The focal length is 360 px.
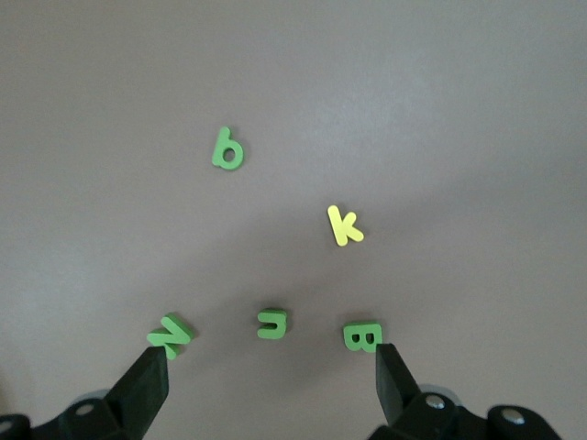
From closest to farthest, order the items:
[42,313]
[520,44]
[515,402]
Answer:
[520,44] → [515,402] → [42,313]

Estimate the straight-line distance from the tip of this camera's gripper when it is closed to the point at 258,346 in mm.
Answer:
157

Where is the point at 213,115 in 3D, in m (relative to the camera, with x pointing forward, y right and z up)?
(0.293, -0.068, 0.088)

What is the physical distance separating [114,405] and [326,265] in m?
0.20

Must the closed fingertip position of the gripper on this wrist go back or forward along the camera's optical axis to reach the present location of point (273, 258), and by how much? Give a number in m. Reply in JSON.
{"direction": "forward", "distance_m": 0.137}

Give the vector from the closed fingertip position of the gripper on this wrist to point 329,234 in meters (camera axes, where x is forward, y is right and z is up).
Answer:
(0.131, 0.039, 0.049)

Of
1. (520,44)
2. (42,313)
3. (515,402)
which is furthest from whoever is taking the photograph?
(42,313)

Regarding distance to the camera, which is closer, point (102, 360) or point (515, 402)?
point (515, 402)

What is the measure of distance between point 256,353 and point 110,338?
13.5cm

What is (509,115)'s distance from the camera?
0.27 m

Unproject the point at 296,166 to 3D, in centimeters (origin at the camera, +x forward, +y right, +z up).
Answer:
(29.2, 0.1, 4.5)

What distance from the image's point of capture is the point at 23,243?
318 millimetres

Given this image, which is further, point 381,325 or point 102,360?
point 102,360

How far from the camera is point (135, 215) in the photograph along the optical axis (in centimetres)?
30.7

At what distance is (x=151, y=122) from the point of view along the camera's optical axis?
0.30m

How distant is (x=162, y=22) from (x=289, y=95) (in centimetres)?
12.1

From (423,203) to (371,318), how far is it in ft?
0.35

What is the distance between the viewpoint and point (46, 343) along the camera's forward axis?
327mm

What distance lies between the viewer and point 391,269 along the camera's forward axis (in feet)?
0.96

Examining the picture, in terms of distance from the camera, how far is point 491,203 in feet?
0.93

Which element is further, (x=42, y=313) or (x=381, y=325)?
(x=42, y=313)

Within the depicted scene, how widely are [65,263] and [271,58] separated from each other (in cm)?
25.5

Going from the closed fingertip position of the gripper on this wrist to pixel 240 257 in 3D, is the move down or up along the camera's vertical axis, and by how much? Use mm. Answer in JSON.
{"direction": "up", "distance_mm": 29}

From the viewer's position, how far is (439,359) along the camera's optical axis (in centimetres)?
29.9

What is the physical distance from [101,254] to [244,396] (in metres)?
0.18

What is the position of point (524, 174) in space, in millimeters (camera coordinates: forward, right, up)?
(278, 180, 37)

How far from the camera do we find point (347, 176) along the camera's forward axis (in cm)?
28.9
